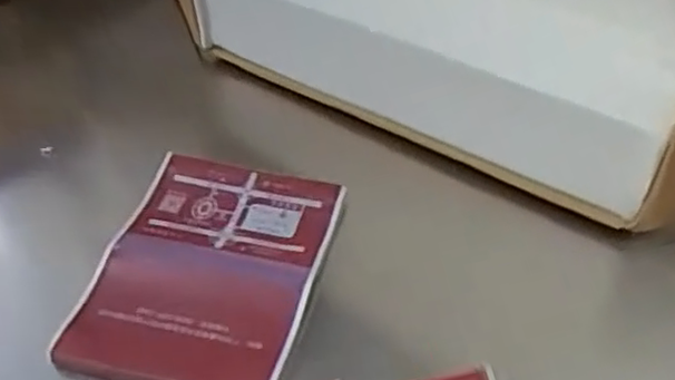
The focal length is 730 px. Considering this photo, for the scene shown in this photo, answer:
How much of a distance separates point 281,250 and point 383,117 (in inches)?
5.40

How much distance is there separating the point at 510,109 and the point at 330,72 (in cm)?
14.0

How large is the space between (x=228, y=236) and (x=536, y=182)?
0.663 feet

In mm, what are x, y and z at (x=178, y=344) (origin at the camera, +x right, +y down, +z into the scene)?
(-86, 84, 400)

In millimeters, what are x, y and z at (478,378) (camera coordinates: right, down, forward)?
(74, 99, 384)

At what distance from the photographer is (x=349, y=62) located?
20.24 inches

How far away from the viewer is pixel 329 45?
51.3cm

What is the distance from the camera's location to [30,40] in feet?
2.059

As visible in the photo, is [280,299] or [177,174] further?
[177,174]

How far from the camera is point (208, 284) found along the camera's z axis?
0.423 m

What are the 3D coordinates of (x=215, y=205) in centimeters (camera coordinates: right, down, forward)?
(-7.8, 1.0, 47.0)

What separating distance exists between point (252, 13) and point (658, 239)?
322 millimetres

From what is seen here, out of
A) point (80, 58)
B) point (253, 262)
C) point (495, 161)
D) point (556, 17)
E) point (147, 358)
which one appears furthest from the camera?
point (80, 58)

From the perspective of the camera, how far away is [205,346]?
40.0 cm

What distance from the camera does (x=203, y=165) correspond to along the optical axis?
494mm

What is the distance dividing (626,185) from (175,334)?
0.279 metres

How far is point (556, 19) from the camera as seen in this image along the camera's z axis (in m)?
0.537

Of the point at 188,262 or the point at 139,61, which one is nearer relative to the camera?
the point at 188,262

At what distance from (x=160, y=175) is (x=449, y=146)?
0.196m

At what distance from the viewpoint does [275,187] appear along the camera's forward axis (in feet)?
1.579

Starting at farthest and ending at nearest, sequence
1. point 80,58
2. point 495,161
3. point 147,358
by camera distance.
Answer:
point 80,58
point 495,161
point 147,358

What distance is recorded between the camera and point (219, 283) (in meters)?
0.423

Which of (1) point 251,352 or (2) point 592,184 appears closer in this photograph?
(1) point 251,352
